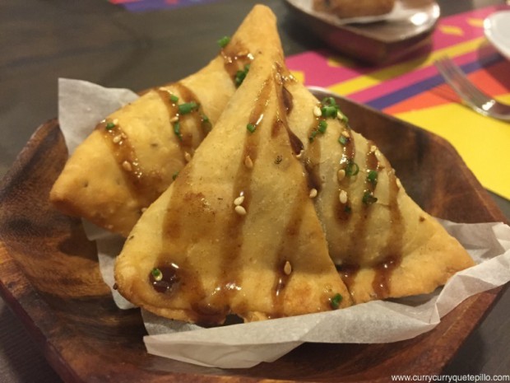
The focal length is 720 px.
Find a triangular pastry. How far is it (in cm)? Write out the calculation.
Position in the image: (236, 224)
Edge pixels: (199, 320), (278, 66)
Apparent size = √((278 − 199)² + (320 − 66)²) = 266 px
Actual size ≈ 9.0 cm
Depth = focal length × actual size / apparent size = 720 × 9.0 / 266 = 24.4 cm
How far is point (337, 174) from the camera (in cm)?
25.5
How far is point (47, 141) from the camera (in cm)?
28.8
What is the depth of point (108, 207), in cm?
27.2
